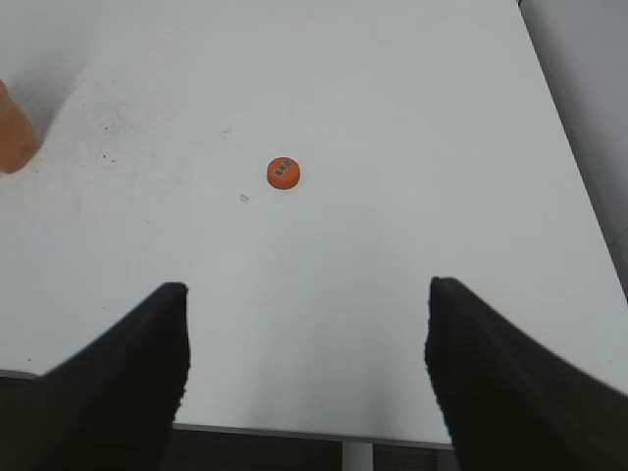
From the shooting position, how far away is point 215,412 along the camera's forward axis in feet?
1.018

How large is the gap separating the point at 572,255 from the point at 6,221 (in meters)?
0.460

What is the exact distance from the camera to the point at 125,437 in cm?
8.1

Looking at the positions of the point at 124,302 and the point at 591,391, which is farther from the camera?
the point at 124,302

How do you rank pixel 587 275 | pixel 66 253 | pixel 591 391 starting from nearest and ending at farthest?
1. pixel 591 391
2. pixel 66 253
3. pixel 587 275

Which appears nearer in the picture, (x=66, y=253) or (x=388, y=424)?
(x=388, y=424)

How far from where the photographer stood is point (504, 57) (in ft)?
1.868

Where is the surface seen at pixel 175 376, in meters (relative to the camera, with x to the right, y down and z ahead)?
(-0.031, 0.035, 0.107)

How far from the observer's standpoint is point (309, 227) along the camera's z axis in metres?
0.402

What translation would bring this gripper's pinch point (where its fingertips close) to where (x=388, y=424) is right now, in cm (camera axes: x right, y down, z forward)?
(4.8, 11.0, 19.5)

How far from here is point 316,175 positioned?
43.7 cm

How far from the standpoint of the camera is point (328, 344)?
34.4 centimetres

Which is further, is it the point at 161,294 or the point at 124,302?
the point at 124,302

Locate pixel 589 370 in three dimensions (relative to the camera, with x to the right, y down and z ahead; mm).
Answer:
(197, 110, 351)

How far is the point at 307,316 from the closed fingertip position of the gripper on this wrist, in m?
0.239

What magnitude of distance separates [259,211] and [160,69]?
0.693 ft

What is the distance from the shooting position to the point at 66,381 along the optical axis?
77 millimetres

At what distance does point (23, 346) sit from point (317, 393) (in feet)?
0.652

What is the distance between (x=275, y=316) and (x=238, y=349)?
35mm

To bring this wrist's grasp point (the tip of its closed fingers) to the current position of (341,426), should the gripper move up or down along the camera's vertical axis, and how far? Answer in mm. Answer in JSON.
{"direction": "down", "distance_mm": 109}

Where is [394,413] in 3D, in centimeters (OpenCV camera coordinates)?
(5.2, 13.0, 32.0)

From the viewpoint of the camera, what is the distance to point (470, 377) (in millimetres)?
94

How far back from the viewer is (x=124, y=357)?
3.30 inches

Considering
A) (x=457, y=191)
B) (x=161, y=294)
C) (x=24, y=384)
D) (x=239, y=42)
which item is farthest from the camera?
(x=239, y=42)

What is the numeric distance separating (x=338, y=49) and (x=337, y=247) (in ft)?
0.879

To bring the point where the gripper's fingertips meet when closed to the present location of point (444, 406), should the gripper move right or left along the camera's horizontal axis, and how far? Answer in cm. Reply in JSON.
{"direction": "right", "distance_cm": 3.0}

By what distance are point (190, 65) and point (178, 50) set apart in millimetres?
29
